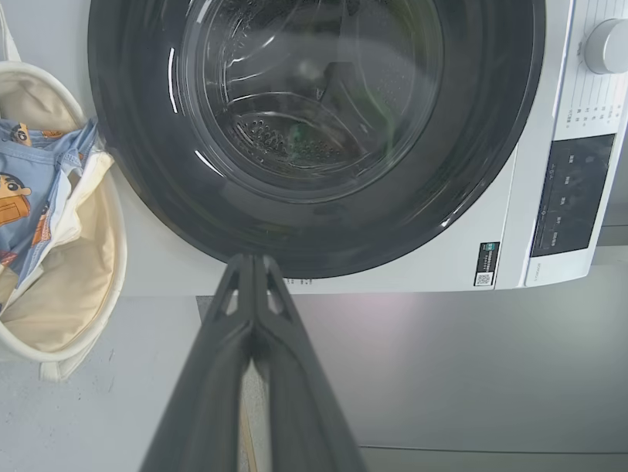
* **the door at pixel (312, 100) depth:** 46.4 cm
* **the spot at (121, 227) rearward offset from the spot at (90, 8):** 13.9 cm
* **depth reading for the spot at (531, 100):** 39.7 cm
